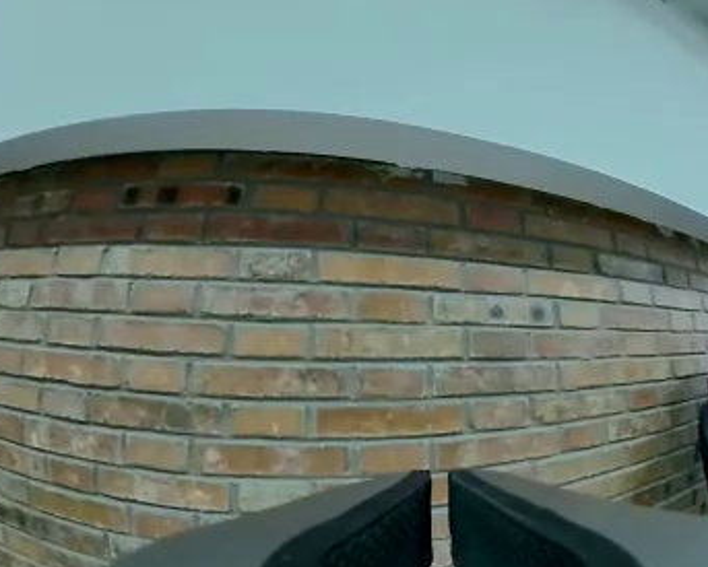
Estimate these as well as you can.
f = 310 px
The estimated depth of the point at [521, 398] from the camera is 43 centimetres.
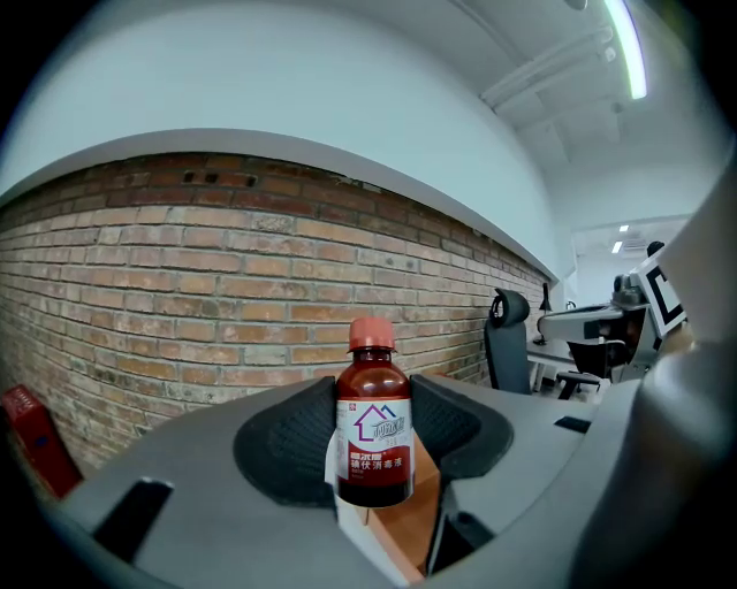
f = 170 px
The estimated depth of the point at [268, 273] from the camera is 39 centimetres.
